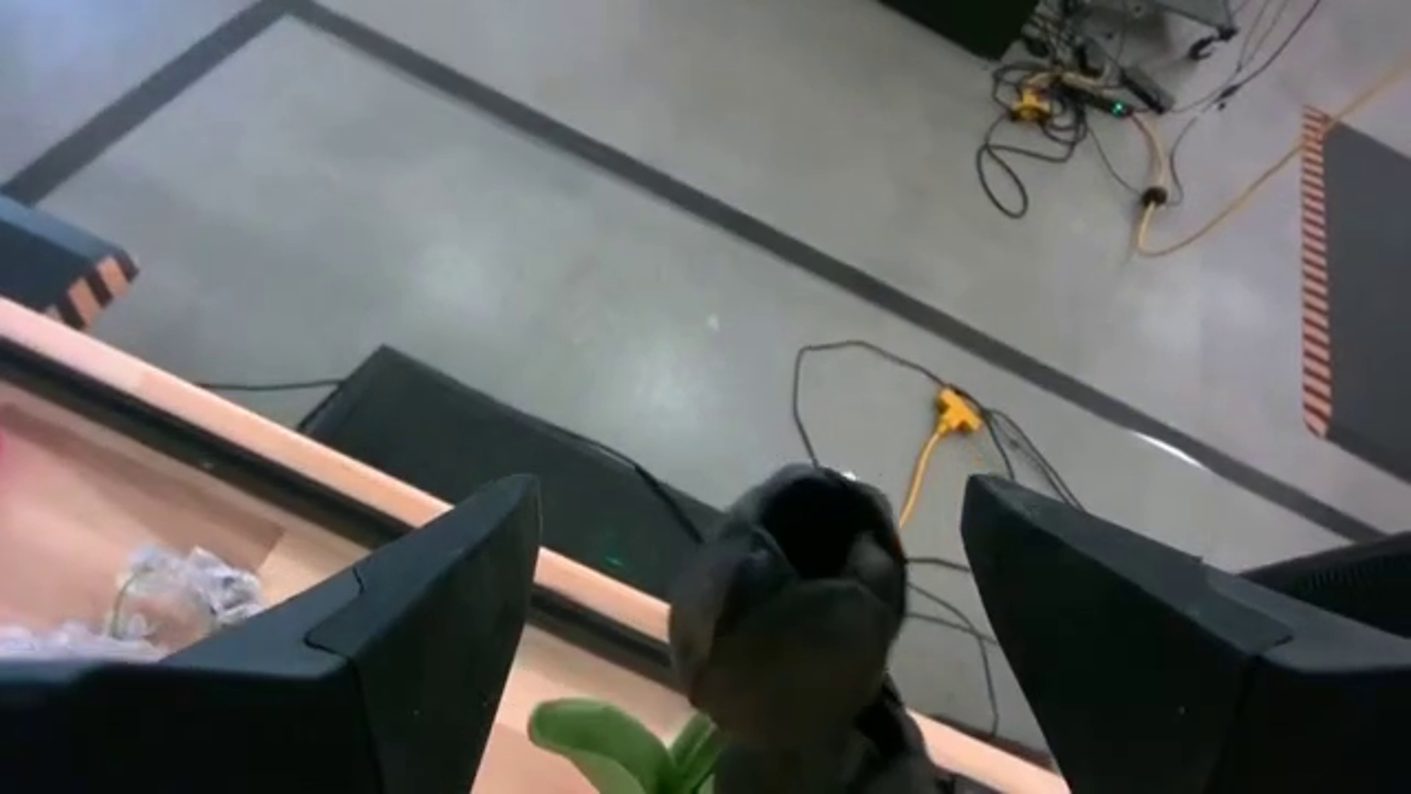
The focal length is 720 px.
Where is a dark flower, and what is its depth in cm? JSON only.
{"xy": [794, 592], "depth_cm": 8.9}
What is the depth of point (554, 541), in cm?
77.3
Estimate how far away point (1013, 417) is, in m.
1.648
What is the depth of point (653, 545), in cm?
80.1
